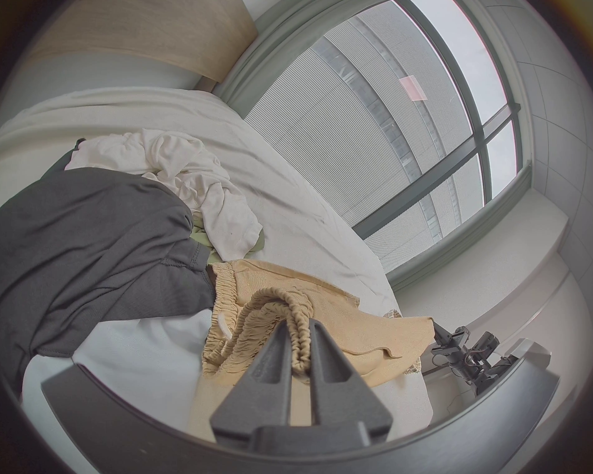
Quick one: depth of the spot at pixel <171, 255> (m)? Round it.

0.14

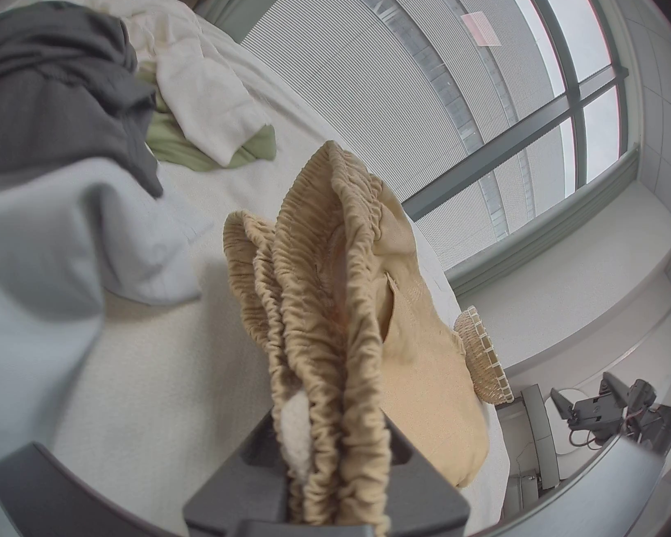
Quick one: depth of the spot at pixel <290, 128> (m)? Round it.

0.31

